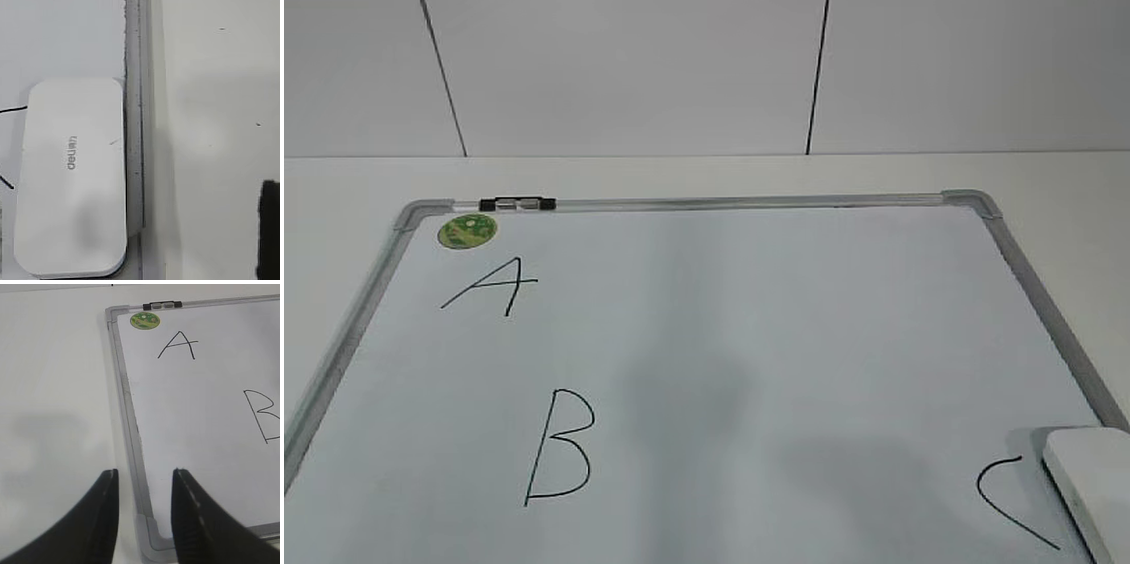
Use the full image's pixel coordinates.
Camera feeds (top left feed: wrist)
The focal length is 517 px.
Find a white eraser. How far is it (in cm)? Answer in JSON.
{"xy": [74, 179], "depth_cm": 29.8}
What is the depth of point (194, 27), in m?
0.418
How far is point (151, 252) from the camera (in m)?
0.297
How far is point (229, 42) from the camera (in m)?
0.408
